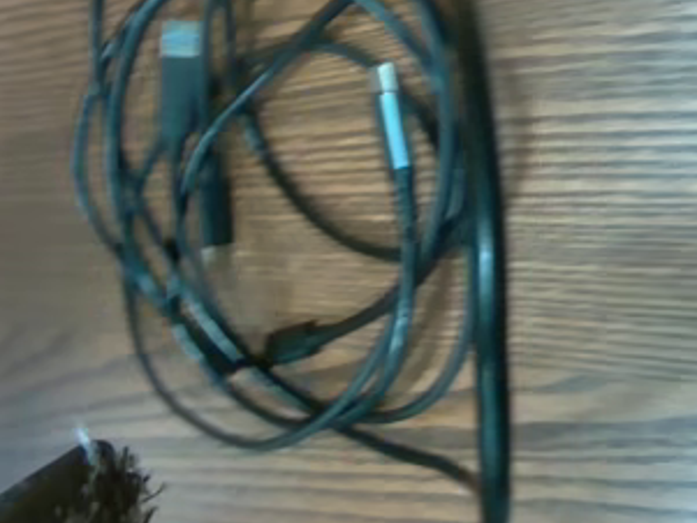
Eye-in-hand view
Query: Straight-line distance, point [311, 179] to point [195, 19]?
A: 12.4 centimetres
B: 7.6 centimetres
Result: B
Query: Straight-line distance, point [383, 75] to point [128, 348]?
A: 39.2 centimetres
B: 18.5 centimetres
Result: B
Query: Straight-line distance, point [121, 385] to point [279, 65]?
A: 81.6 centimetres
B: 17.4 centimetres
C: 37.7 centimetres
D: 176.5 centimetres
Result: B
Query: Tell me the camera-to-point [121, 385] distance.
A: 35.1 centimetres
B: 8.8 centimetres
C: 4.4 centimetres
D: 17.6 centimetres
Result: A
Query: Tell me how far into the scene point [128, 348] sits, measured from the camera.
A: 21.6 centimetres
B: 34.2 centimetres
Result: B
